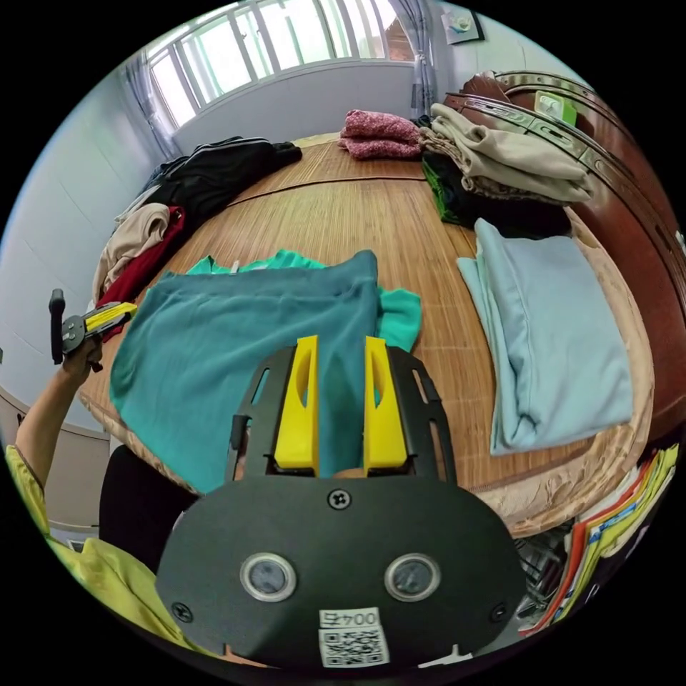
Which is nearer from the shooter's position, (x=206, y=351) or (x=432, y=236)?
(x=206, y=351)

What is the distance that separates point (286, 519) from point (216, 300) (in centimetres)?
42.3

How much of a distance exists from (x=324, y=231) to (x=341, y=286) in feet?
0.704

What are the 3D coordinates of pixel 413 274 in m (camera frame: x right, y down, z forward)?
(0.127, -0.129, 0.337)

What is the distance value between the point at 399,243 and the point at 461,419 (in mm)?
347

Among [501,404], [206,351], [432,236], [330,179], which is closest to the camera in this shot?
[501,404]

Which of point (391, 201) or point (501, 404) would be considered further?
point (391, 201)

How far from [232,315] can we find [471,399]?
0.412 meters

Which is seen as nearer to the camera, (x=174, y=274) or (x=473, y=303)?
(x=473, y=303)

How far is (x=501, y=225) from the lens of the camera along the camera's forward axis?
32.6 cm

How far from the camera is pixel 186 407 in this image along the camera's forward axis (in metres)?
0.258

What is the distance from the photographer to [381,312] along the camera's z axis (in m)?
0.270

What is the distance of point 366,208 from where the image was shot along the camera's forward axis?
444mm

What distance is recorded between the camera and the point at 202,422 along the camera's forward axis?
0.243m

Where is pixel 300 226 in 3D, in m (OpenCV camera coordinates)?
(-0.111, -0.304, 0.446)

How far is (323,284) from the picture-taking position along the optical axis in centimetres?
31.9

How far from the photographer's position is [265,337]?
291 mm

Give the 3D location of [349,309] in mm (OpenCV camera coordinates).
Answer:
(8, -51, 277)

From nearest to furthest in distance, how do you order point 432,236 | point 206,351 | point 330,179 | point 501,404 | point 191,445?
point 501,404 → point 191,445 → point 206,351 → point 432,236 → point 330,179

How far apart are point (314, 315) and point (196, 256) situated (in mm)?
539

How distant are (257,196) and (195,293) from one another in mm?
478

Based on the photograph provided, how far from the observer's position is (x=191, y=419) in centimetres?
24.9

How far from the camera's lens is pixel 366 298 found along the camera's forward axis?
0.864 ft
